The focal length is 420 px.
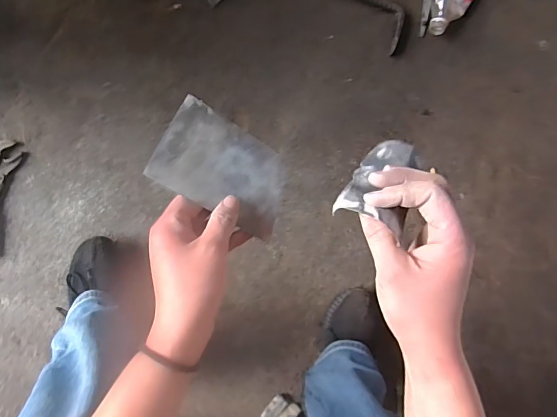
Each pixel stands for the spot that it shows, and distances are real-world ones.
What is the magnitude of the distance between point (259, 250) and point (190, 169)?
1.579 ft

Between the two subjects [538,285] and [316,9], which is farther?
[538,285]

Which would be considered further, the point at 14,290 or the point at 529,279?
the point at 529,279

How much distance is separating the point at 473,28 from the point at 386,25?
6.57 inches

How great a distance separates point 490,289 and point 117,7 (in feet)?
3.004

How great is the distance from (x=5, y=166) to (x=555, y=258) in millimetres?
1091

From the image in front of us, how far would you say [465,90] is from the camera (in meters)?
0.860

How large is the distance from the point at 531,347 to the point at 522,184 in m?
0.331

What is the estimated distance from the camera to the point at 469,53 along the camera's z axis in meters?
0.850

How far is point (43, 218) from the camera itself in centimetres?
73.5

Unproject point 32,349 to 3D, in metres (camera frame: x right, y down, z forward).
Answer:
(-0.460, 0.263, 0.741)

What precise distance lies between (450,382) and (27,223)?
72.2cm

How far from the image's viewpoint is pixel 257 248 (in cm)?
80.2

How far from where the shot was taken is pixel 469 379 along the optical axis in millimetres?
326

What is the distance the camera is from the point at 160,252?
12.24 inches

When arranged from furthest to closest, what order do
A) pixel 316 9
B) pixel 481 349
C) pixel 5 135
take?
pixel 481 349 → pixel 316 9 → pixel 5 135

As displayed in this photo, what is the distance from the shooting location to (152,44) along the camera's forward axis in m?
0.757

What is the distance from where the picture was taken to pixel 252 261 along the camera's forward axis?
0.800m

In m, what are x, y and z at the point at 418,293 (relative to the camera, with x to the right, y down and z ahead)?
(0.094, 0.058, 0.308)

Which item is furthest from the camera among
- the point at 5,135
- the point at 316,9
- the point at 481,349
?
the point at 481,349

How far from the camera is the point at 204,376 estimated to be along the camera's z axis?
2.611ft

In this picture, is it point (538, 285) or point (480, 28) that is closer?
point (480, 28)

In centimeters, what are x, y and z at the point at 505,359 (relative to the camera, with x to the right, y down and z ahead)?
(43.9, 29.5, 90.7)
